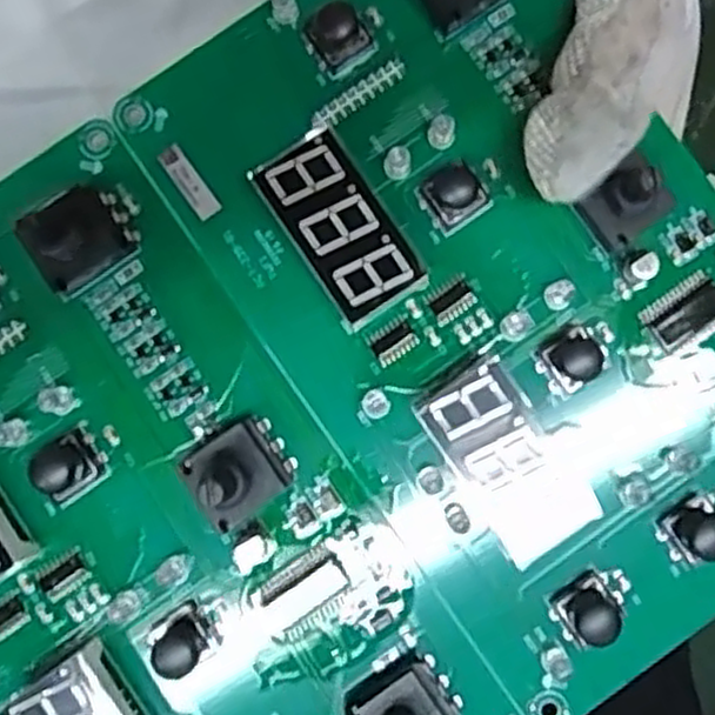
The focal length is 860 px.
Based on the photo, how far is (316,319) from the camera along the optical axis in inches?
7.37

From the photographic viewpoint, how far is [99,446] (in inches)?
7.46

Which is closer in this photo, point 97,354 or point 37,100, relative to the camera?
point 97,354

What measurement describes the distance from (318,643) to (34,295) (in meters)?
0.097

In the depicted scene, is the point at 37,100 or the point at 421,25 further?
the point at 37,100

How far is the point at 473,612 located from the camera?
18.7 centimetres

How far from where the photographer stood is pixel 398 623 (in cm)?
18.7

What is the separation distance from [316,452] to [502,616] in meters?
0.053

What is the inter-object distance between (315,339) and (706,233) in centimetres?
8.9

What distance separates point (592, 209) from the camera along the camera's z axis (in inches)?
6.98

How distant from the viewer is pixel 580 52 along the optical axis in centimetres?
16.5

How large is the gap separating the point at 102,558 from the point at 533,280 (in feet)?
0.361

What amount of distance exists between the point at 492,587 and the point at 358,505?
3.3 centimetres

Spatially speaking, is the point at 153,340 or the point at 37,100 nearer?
the point at 153,340

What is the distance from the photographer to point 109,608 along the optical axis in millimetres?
189

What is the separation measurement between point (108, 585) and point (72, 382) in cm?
4.4

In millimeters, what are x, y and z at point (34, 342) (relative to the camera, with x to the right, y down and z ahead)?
(-70, -4, 190)

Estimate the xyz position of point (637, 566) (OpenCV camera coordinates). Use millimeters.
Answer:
(60, 44, 186)

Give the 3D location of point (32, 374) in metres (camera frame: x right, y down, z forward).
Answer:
(-0.071, 0.003, 0.191)

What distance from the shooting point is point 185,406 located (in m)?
0.188

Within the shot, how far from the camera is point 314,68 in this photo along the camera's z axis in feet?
0.613
